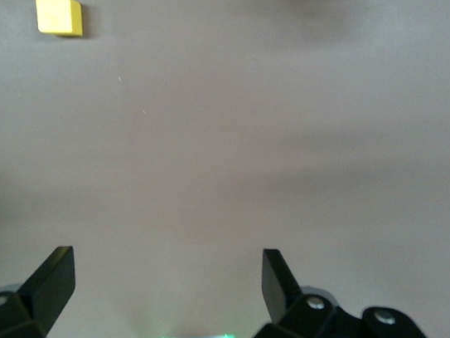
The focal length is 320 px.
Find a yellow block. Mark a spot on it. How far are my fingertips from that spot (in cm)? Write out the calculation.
Where the fingertips would meet: pixel (171, 256), depth ≈ 16.4 cm
Yellow block: pixel (59, 13), depth ≈ 46.3 cm
Forward = object depth − fingertip depth = 46.3 − 16.4 = 29.9 cm
Right of the fingertips ≈ -18.3 cm
Down from the fingertips ≈ -24.3 cm
Total distance = √(forward² + right² + down²) = √(29.9² + (-18.3)² + (-24.3)²) = 42.7 cm
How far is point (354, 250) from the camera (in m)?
0.609
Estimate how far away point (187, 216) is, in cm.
58.9
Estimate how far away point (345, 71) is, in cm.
53.2
